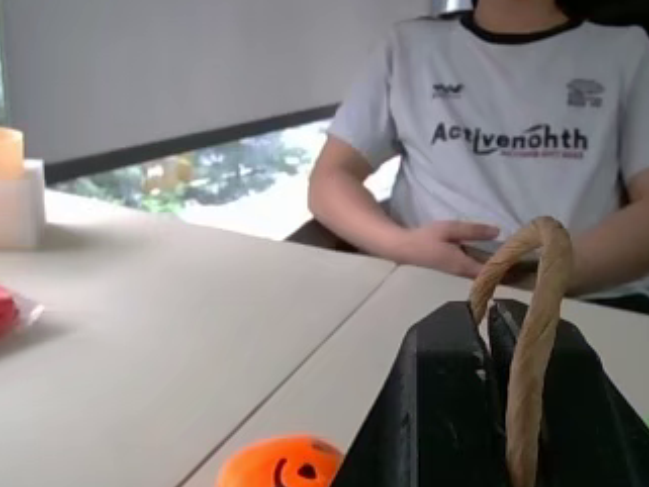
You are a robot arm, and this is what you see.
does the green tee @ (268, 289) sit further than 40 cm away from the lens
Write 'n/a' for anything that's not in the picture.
n/a

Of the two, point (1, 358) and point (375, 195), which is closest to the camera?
point (1, 358)

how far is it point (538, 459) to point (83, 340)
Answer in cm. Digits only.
49.9

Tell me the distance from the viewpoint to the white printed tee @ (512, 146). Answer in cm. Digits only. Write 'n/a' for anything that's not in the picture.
103.5

